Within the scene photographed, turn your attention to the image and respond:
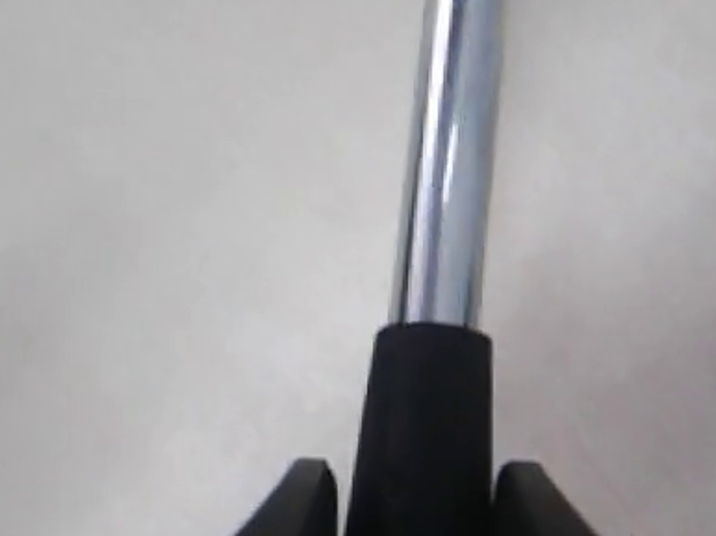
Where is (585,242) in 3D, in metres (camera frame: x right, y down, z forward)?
(0.043, -0.005, 0.174)

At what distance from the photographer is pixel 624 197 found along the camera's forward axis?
17.2cm

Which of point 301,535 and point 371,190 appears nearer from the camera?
point 301,535

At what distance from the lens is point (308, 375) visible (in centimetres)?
18.7

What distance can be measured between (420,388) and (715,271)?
8.3 cm

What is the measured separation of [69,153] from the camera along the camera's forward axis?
7.79 inches

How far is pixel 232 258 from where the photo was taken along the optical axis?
7.50 inches

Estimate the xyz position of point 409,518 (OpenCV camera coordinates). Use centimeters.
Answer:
(0.6, 2.9, 10.4)

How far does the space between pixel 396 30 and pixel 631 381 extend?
0.08 metres

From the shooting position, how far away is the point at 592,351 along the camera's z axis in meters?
0.17

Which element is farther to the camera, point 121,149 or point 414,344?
point 121,149

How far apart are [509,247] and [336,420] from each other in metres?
0.05

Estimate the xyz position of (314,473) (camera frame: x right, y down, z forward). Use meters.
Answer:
(-0.005, 0.025, 0.109)

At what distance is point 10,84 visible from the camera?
20.0 centimetres

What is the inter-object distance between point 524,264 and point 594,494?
0.153 ft

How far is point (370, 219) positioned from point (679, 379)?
2.65 inches

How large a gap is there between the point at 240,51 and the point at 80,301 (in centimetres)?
6.3

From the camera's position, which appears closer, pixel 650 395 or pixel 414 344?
pixel 414 344

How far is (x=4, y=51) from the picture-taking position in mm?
199

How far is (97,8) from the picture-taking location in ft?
0.64

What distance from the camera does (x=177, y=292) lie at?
193mm
